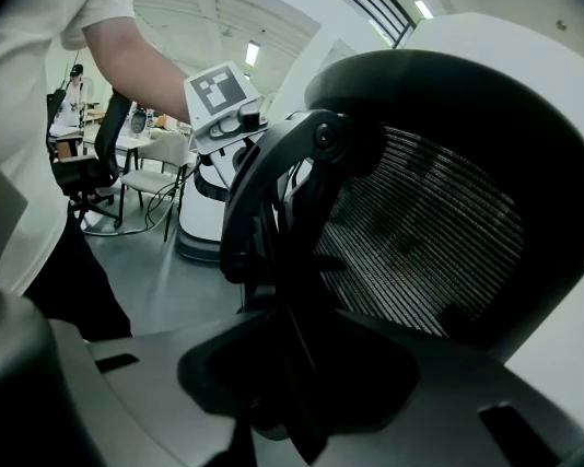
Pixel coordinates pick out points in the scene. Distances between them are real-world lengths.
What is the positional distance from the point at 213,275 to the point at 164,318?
0.487 m

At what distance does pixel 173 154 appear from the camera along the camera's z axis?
121.8 centimetres

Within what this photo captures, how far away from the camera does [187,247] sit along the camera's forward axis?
112.0 cm

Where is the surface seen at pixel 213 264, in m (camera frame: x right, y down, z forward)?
(-0.654, 0.256, 1.304)

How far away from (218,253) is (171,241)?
502 millimetres

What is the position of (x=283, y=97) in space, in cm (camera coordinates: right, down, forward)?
(-10.1, -136.5, 137.7)

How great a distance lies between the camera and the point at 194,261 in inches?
48.19

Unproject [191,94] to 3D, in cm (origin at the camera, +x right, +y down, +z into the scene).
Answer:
(-13.3, -17.9, 15.8)

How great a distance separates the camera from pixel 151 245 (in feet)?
3.705

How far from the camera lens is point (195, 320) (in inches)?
34.69

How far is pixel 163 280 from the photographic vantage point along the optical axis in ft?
3.187

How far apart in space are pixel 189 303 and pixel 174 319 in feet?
0.487

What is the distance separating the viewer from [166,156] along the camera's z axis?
1.222 metres

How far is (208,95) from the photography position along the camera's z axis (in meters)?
0.163

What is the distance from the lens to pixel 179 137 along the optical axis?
46.37 inches

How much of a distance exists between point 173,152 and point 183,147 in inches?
4.63

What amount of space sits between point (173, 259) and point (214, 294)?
0.446 meters
